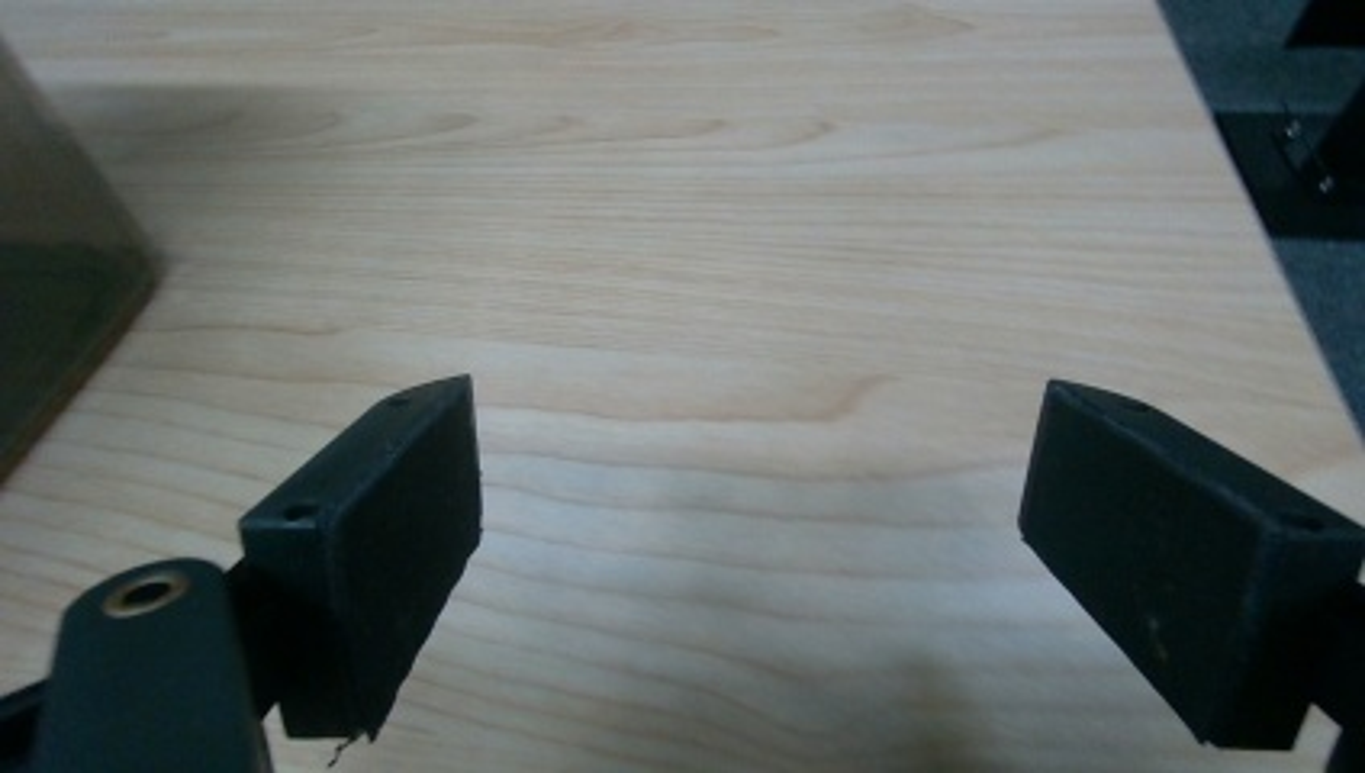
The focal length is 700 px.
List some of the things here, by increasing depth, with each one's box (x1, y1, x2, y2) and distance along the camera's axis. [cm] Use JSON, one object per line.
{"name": "black metal bracket", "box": [0, 377, 480, 773], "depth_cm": 7.5}
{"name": "black metal bracket", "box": [1021, 383, 1365, 773], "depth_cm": 7.6}

